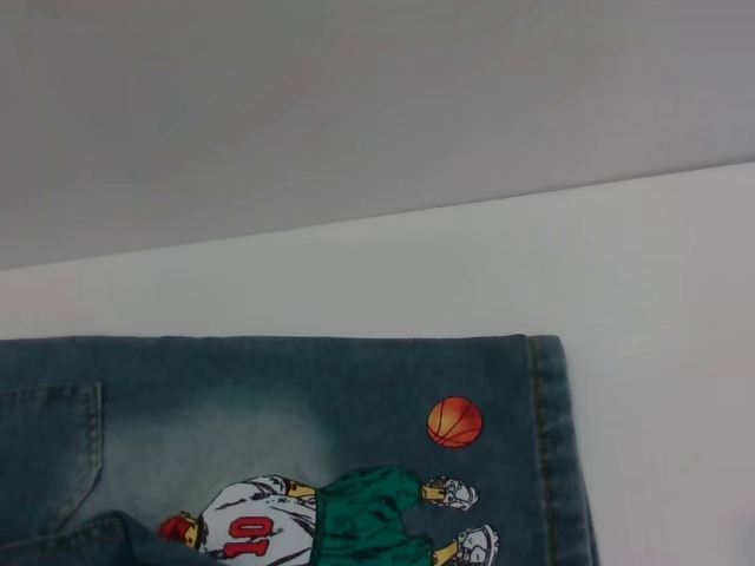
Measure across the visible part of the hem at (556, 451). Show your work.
Real size ≈ 1.7 cm
Edges: (538, 453), (576, 449)
Size in pixels = √((576 - 538)² + (453 - 449)²) = 38 px
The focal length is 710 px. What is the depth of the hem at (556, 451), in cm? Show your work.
Distance from the camera = focal length · real size / size in pixels = 710 · 1.7 / 38 = 31.8 cm
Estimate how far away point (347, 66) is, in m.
0.39
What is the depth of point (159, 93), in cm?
41.2
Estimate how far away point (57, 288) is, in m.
0.50
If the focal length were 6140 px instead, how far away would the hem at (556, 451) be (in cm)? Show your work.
Distance from the camera = focal length · real size / size in pixels = 6140 · 1.7 / 38 = 274.7 cm
